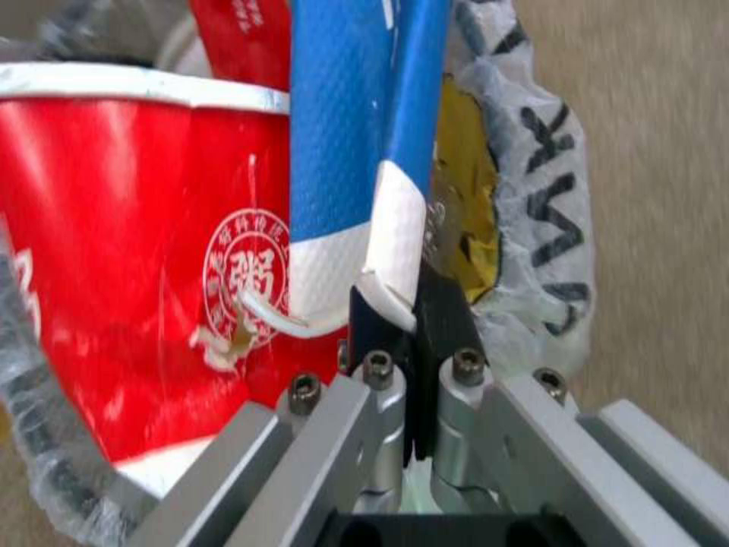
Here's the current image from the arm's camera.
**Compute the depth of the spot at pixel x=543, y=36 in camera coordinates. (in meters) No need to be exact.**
Roughly 0.51 m.

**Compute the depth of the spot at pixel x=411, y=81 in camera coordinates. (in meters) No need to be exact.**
Roughly 0.11 m.

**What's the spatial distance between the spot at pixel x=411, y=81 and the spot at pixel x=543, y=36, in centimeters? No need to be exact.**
About 50 cm, straight-line.

